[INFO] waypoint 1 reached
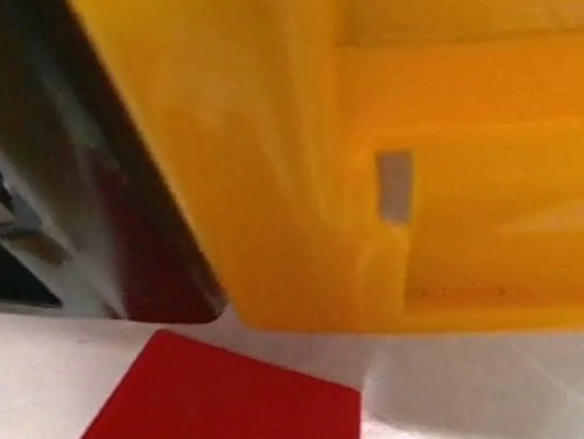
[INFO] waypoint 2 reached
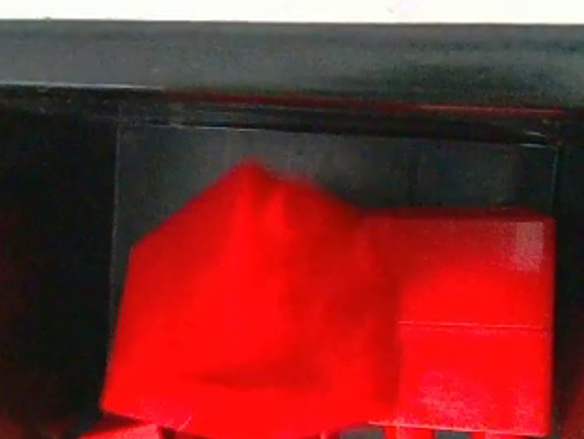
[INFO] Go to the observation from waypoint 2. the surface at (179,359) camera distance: 0.139 m
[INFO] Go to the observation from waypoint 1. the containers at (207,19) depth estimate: 0.034 m
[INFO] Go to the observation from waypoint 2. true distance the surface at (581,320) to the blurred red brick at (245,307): 0.057 m
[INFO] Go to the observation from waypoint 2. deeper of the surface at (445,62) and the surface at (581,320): the surface at (581,320)
